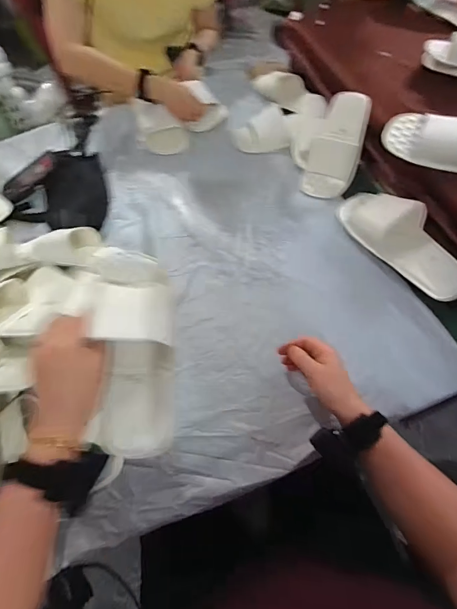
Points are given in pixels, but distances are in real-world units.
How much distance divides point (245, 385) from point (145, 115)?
0.705 meters

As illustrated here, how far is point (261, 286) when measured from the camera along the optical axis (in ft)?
2.153

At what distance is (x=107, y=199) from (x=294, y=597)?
783mm

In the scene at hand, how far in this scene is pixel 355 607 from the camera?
0.470 metres

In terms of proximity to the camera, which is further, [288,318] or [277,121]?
[277,121]

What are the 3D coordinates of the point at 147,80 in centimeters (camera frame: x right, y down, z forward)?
(-17.7, -48.8, 78.1)

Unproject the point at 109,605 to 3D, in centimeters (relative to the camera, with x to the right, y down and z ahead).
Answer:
(-33.7, 85.2, 102.8)

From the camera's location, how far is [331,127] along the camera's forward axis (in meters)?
0.772

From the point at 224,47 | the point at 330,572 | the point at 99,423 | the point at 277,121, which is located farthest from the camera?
the point at 224,47

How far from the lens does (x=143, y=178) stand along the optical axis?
809 mm

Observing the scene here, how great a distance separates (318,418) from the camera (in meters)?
0.554

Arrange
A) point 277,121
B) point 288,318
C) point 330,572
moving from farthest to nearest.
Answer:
point 277,121
point 288,318
point 330,572

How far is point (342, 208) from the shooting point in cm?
70.9

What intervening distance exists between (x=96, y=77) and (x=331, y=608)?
1034 mm

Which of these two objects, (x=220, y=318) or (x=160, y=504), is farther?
(x=220, y=318)

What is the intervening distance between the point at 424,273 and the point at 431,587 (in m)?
0.439

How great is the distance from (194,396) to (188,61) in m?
0.838

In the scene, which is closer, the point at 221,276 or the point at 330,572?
the point at 330,572

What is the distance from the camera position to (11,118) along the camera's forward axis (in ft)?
3.722

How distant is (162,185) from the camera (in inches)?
31.32

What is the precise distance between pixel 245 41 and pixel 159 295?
8.036ft

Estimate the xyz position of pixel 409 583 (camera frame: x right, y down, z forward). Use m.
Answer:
(0.221, 0.340, 0.438)

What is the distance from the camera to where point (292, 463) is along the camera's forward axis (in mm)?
519
